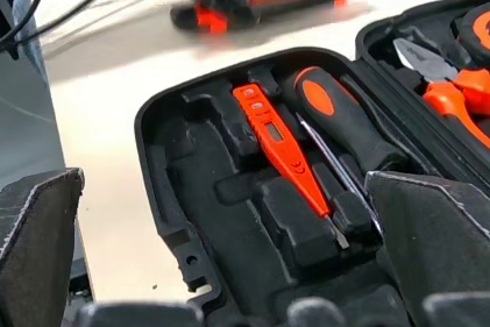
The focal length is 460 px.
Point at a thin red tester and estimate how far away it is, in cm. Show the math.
Location: (282, 143)
Edges: (267, 160), (298, 142)
Size in pixels = sqrt((298 - 267)^2 + (160 - 142)^2) = 36 px
Physical size: about 1.9 cm
Distance = focal length * physical size / size in pixels = 460 * 1.9 / 36 = 24.3 cm
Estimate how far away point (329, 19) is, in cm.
35.7
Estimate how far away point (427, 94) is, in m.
0.260
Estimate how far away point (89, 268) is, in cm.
24.2
